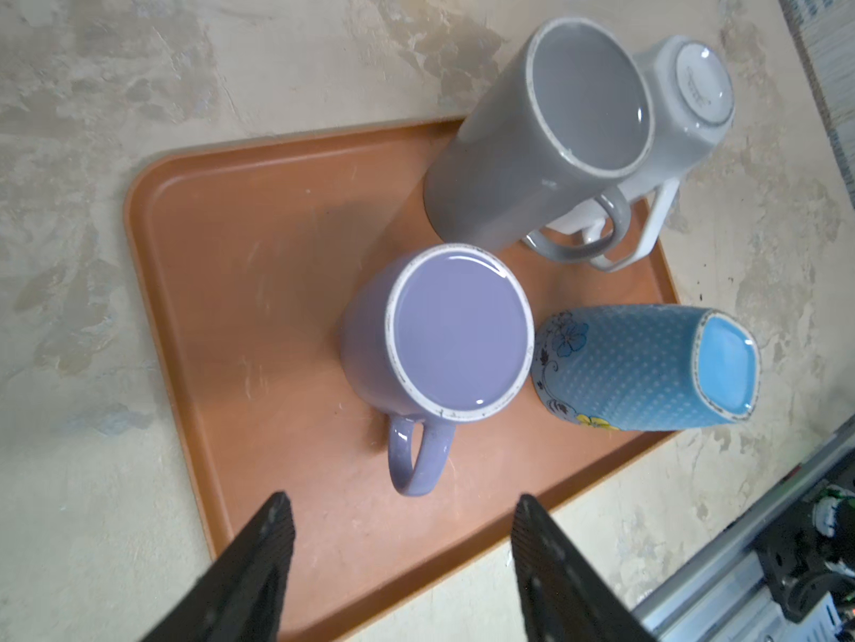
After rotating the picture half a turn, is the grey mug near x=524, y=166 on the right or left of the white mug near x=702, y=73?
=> Right
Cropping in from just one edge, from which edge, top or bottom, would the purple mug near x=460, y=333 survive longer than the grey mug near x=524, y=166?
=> Top
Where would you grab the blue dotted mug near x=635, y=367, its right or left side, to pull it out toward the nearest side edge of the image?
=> Right
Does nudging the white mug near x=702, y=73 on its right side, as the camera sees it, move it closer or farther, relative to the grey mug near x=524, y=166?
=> Closer
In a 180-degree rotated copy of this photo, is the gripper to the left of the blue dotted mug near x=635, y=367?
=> No
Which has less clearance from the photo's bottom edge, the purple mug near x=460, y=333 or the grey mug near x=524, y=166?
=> The purple mug
